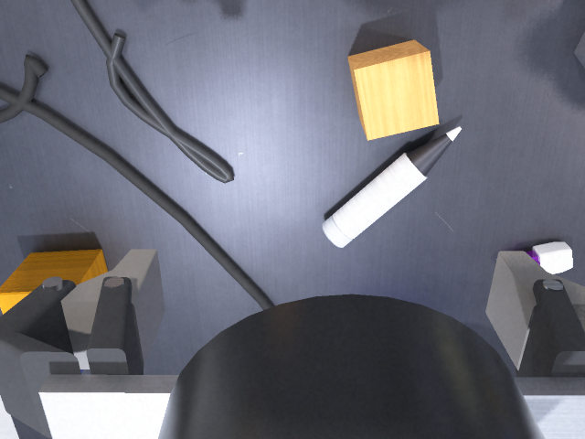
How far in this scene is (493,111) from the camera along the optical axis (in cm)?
27.6

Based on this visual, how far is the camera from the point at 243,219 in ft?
1.007

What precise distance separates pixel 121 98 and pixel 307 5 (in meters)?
0.106

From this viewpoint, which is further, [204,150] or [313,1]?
[204,150]

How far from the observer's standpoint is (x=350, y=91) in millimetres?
272

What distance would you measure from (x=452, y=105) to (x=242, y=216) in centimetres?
13.1

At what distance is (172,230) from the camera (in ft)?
1.018

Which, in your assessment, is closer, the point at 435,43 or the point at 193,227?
the point at 435,43

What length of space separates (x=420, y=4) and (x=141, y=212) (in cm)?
18.8

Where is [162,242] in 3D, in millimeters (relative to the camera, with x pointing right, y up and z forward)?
(-78, -14, 314)

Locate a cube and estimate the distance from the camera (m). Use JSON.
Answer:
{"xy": [394, 89], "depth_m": 0.238}

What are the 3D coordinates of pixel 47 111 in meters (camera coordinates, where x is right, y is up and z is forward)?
(-0.129, 0.057, 0.274)

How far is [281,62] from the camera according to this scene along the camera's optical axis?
0.872 feet

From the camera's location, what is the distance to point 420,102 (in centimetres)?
24.0

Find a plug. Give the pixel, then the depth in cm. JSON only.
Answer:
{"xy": [552, 256], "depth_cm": 30.2}

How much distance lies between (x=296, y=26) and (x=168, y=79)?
0.233 feet

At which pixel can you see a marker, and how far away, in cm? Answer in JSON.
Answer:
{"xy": [385, 190], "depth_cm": 27.9}

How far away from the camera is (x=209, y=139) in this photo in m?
0.285

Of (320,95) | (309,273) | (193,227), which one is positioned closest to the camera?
(320,95)

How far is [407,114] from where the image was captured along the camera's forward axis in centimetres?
24.3
